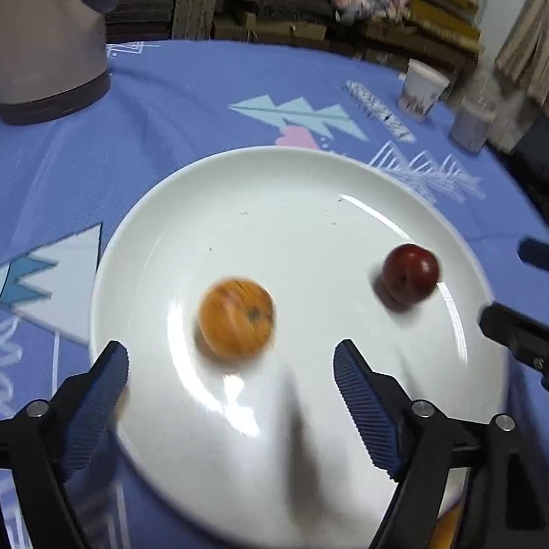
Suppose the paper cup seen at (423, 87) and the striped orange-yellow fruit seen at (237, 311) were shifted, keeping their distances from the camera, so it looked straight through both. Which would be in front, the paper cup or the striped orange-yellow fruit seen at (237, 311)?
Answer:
the striped orange-yellow fruit
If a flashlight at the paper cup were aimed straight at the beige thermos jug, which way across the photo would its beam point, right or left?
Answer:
left
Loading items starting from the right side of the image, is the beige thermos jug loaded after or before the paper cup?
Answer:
after
